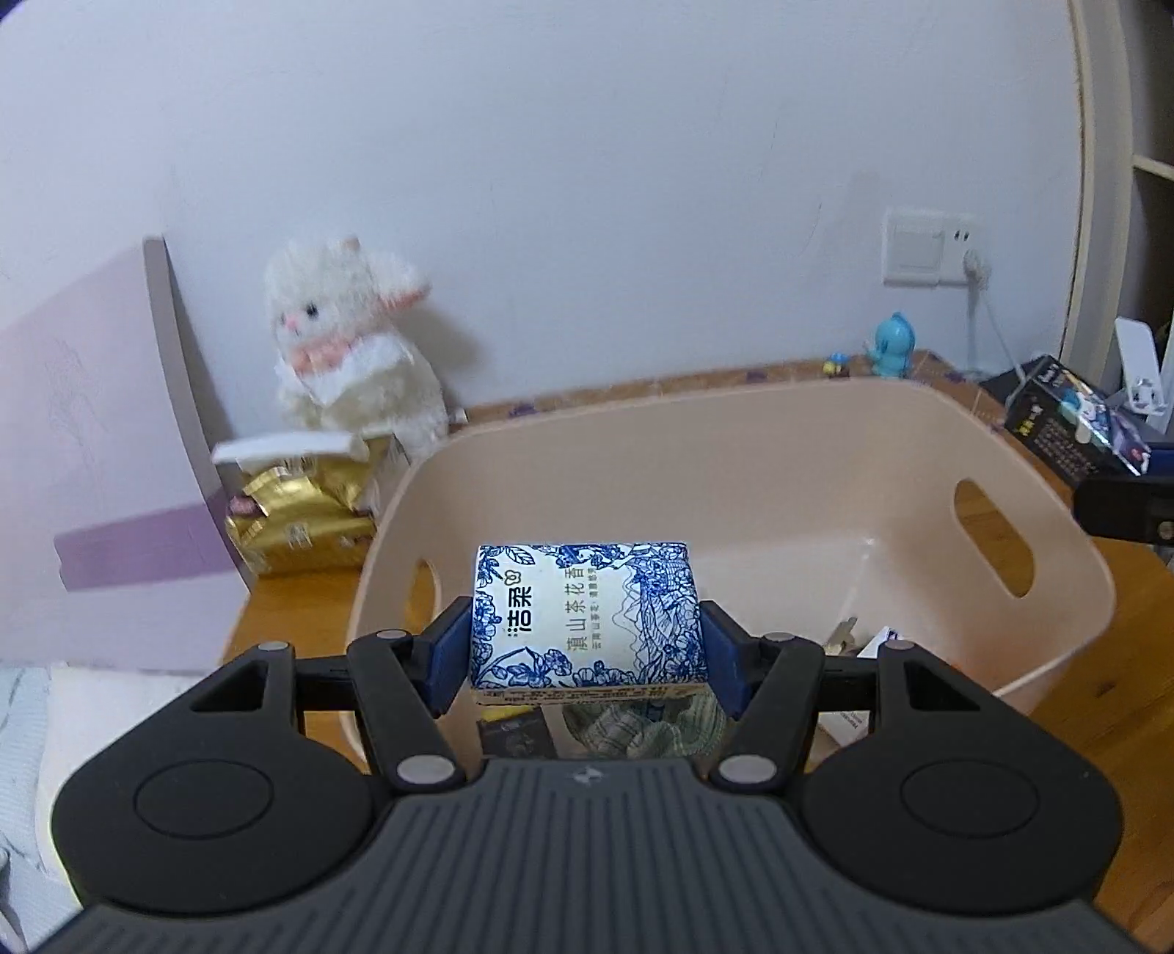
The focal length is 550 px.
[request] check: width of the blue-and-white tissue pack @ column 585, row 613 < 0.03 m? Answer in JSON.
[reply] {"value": false}
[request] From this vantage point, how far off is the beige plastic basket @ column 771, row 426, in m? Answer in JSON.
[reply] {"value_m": 0.296}
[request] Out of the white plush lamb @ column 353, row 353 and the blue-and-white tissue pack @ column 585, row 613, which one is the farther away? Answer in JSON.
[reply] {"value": "white plush lamb"}
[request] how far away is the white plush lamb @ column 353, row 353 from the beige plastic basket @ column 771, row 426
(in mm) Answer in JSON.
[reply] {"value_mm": 323}
